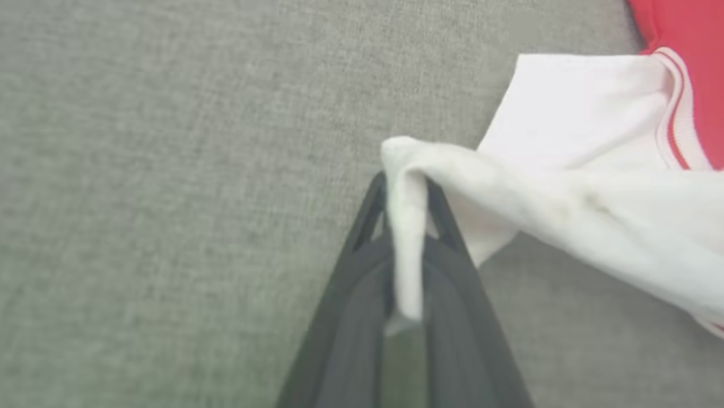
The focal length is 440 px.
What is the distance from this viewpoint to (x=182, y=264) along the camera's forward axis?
0.366ft

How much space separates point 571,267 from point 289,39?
11.5cm

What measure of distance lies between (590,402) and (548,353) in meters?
0.015

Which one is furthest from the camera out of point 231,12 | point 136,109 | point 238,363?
point 231,12

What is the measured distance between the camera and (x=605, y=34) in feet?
0.570

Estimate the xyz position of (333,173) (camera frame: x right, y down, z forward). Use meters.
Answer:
(-0.008, -0.009, 0.126)

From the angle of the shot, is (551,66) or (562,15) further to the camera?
(562,15)

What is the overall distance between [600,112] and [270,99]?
4.38 inches

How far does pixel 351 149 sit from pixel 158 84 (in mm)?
60

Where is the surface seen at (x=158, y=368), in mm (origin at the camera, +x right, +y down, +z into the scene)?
(-43, 35, 103)

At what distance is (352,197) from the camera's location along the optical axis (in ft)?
0.404

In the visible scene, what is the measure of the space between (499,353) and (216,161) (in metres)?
0.090

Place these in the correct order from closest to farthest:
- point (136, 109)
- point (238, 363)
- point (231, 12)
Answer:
point (238, 363), point (136, 109), point (231, 12)

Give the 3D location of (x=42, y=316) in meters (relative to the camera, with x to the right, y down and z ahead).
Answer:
(-0.069, 0.024, 0.105)

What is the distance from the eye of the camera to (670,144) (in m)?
0.139

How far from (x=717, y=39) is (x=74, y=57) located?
25.4 centimetres

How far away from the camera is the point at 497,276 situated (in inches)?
4.62

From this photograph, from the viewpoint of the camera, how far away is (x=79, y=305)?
0.106 meters

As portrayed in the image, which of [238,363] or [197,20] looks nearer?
[238,363]

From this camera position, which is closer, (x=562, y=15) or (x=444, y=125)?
(x=444, y=125)

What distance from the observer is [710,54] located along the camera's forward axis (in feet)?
0.551

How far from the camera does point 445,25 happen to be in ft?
0.527

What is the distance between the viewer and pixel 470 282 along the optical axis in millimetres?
73
